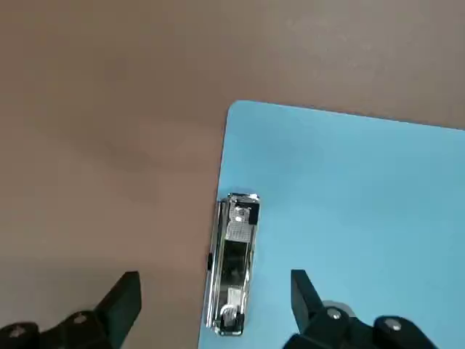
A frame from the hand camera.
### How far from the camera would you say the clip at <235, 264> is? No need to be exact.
8in

